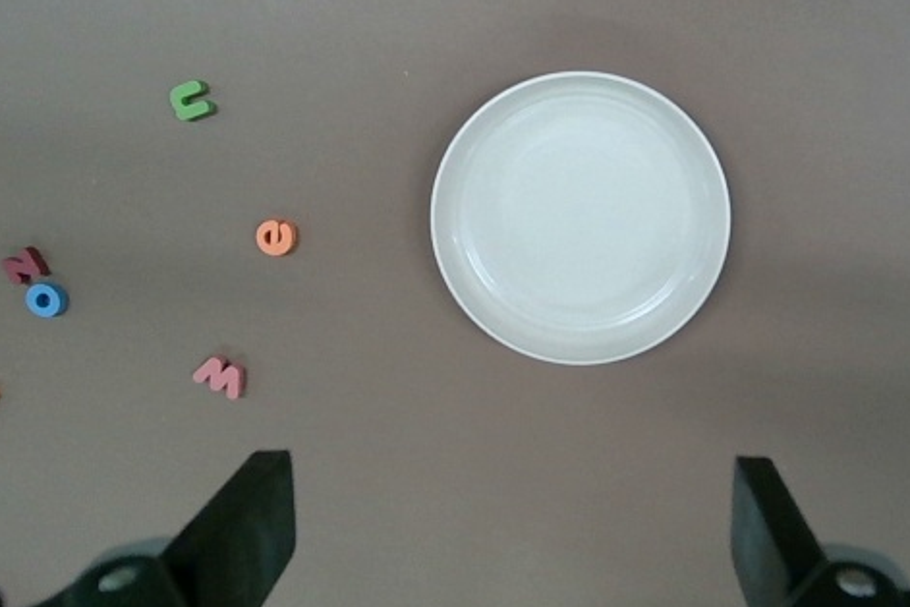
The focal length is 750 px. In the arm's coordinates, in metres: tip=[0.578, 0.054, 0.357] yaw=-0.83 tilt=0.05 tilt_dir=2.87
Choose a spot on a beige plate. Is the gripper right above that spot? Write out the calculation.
Beige plate: pixel (582, 217)
Spot straight below the gripper: (572, 212)
Gap right in the image: about 0.007 m
Gap up in the image: about -0.004 m
Image right, in the arm's axes = (cos(yaw), sin(yaw)) = (cos(-0.83), sin(-0.83)) = (0.675, -0.738)
Image up, in the arm's axes = (-sin(yaw), cos(yaw)) = (0.738, 0.675)
Move = gap right * image right + gap up * image up = 0.007 * (0.675, -0.738) + (-0.004) * (0.738, 0.675) = (0.002, -0.008) m
New position = tip + move = (0.578, 0.054) + (0.002, -0.008) = (0.580, 0.046) m
Length of the move = sqrt(0.002^2 + (-0.008)^2) = 0.008 m
Lined up (within 0.02 m)? 0.008 < 0.02, so yes
